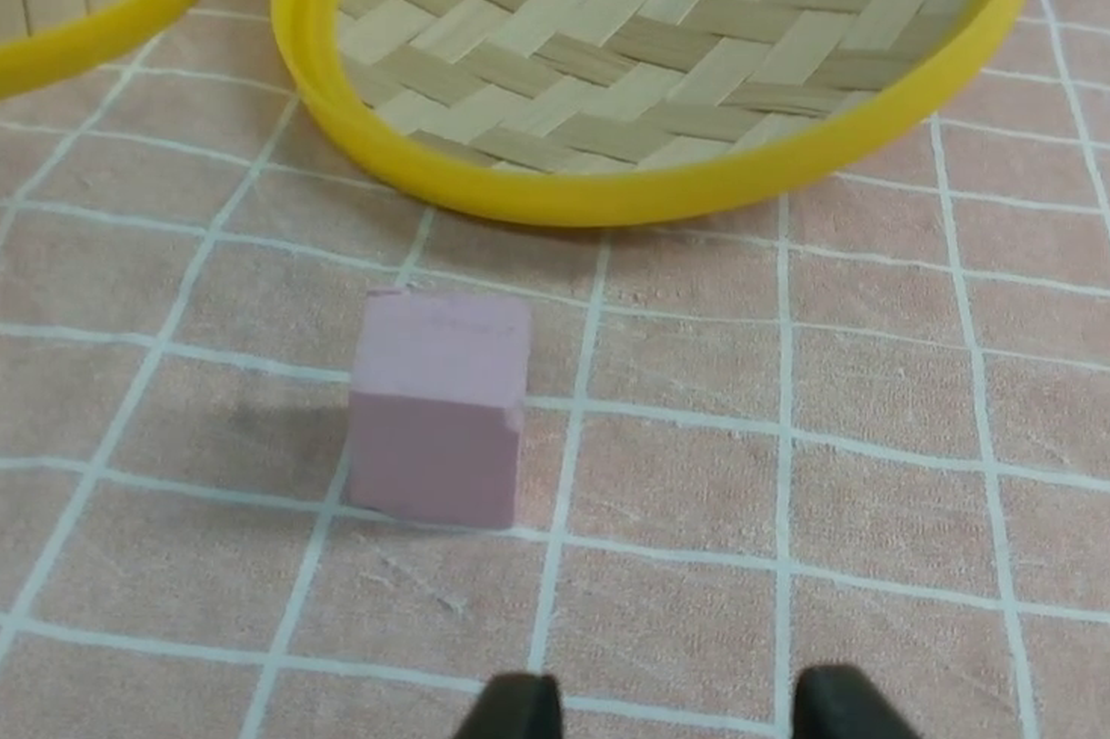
depth check: the shallow yellow-rimmed tray at (608, 35) vs the pink cube, which is farther
shallow yellow-rimmed tray
wondering how long the pink cube is
Use inches.
1.9
Do you know how wide the pink cube is? Use inches.
1.3
